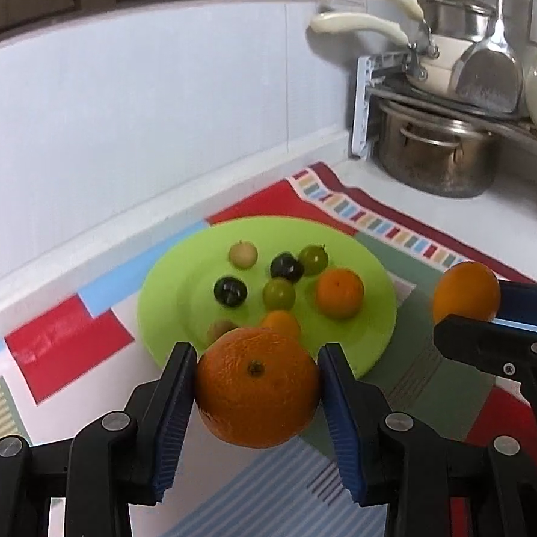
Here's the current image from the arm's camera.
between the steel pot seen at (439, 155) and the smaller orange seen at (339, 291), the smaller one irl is the smaller orange.
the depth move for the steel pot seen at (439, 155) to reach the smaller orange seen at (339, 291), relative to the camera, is closer
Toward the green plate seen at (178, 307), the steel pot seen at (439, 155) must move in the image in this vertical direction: down.
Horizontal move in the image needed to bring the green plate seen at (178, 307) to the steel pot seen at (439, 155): right.
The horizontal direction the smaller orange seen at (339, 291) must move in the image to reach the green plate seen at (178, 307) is left.
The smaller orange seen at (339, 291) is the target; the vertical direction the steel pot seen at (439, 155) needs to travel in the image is down.
